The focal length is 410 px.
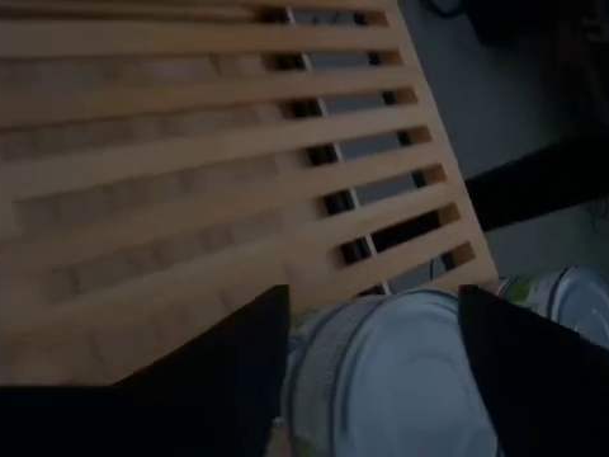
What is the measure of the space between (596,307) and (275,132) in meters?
0.19

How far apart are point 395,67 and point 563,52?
2817mm

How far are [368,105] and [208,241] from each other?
0.13m

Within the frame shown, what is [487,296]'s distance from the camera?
3.69 inches

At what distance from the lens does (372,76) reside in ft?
0.85

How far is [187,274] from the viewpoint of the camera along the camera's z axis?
178mm

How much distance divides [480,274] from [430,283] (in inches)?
1.79

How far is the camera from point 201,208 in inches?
7.39

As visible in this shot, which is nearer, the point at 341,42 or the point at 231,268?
the point at 231,268

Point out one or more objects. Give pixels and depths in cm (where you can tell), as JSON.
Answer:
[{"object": "light-wood slatted shelf", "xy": [159, 165], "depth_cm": 18.4}, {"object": "pale-lidded tin", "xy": [393, 380]}]

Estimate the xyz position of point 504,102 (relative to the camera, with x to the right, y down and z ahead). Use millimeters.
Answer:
(1078, -682, 2138)

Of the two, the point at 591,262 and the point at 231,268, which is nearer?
the point at 231,268

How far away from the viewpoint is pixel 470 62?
2069 millimetres

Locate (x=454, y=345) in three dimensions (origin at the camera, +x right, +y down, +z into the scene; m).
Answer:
(0.060, 0.047, 0.159)

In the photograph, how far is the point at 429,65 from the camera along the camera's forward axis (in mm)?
1903

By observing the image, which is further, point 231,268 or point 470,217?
point 470,217

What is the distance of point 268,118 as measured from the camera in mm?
218

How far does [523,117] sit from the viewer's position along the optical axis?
2.19m
